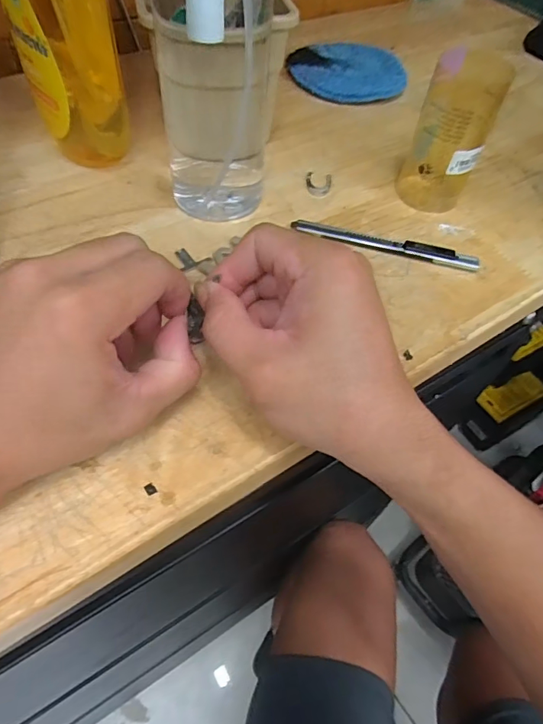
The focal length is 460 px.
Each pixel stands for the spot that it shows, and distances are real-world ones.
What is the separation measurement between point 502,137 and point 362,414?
38.6cm

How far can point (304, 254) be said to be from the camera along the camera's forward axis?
0.203 metres

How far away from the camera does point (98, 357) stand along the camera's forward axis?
0.177 meters

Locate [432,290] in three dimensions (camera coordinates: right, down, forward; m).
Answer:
(0.111, -0.049, 0.319)

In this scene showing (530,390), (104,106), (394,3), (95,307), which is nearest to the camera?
(95,307)

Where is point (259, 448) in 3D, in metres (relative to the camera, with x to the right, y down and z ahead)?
(-0.006, 0.045, 0.240)

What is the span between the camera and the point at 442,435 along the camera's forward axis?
0.208 m

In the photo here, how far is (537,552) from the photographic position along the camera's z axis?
0.670 feet

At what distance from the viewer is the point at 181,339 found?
22.4cm

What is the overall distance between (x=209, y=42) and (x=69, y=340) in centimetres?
20.5

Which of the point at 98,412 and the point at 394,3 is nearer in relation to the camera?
the point at 98,412

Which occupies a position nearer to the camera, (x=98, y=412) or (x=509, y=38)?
(x=98, y=412)

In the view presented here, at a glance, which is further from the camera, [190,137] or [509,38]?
[509,38]

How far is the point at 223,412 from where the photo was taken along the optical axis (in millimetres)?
251

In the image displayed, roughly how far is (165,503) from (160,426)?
0.042m

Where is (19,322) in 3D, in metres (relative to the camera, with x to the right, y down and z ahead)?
(-0.091, -0.014, 0.167)

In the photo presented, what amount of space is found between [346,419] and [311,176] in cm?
25.3

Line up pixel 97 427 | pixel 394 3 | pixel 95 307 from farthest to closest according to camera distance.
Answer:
pixel 394 3, pixel 97 427, pixel 95 307

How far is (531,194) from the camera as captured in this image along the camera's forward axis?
39.1 cm

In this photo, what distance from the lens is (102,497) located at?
22.0cm

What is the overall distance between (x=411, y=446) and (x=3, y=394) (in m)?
0.165

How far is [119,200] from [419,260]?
226mm

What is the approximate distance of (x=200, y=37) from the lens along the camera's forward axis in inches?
10.36
